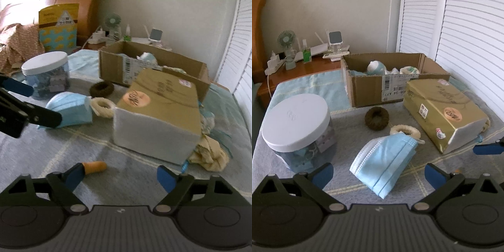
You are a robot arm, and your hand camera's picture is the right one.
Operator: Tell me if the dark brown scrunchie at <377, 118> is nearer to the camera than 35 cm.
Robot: yes
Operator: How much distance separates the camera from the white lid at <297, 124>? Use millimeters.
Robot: Its depth is about 150 mm.
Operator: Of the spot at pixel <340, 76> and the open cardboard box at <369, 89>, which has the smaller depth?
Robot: That's the open cardboard box at <369, 89>.
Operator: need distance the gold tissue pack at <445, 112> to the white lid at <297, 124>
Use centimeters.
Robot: Just about 19.2 cm.
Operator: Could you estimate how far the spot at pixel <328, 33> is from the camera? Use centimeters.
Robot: It's roughly 65.6 cm from the lens.
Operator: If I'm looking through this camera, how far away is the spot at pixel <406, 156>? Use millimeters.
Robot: 167 mm or so.
